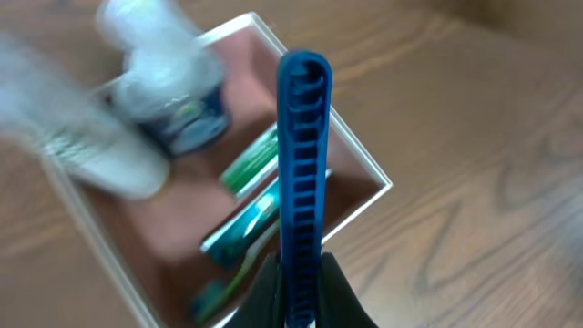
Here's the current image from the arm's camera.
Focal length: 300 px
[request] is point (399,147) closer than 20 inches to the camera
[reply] yep
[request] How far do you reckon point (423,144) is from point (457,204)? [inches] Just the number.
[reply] 3.1
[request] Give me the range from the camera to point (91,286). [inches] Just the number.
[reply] 10.4
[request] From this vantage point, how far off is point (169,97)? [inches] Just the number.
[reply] 8.1
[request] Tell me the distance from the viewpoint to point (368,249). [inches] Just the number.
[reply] 12.0
